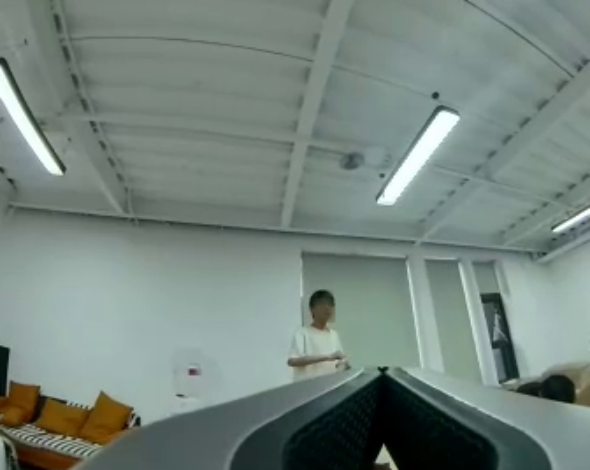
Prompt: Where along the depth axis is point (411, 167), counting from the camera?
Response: 186 cm.

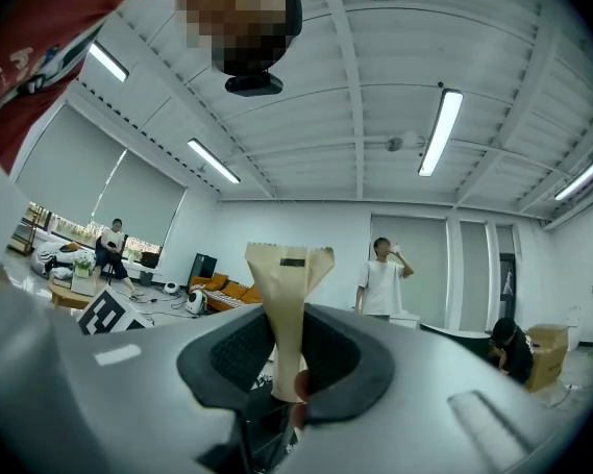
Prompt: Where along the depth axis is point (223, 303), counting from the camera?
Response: 243 cm.

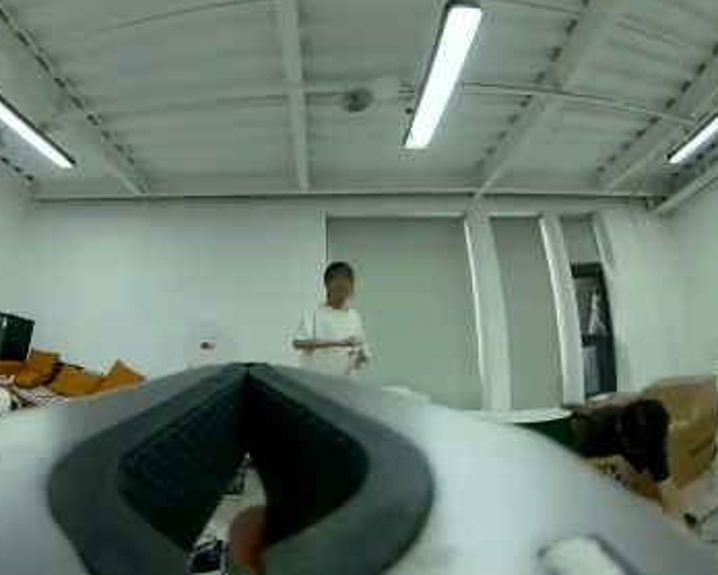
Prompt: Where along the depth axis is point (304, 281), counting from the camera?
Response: 293 cm.

